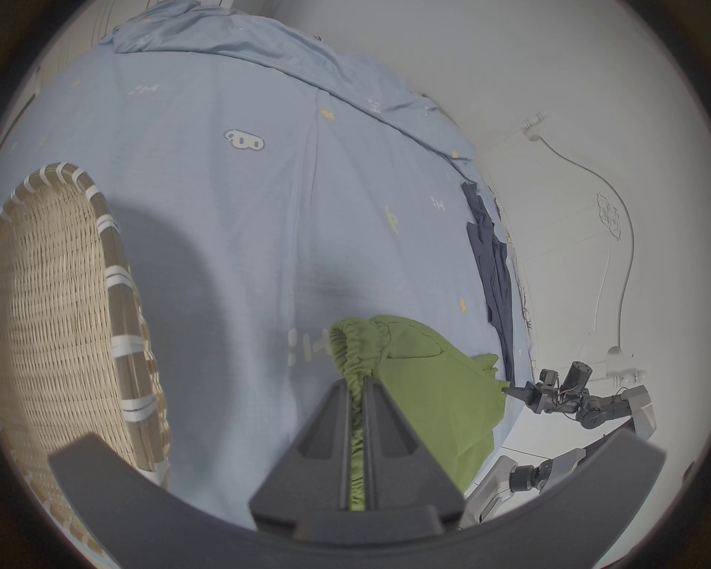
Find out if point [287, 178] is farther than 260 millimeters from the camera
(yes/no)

No

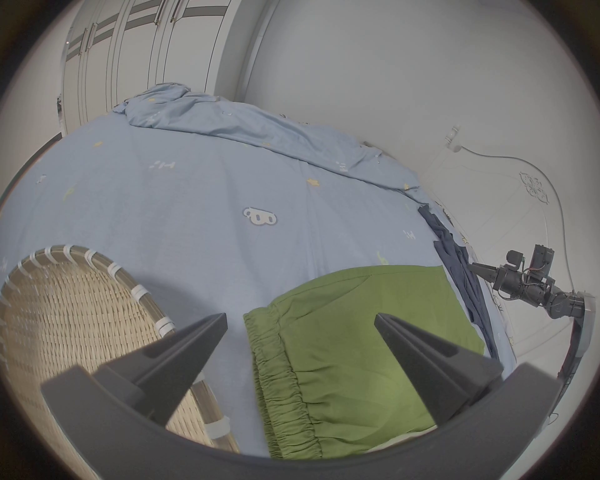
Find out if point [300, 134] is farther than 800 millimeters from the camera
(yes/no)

No

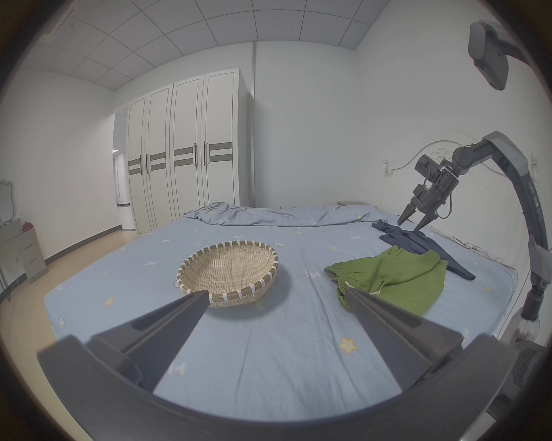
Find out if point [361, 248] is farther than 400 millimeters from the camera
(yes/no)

Yes

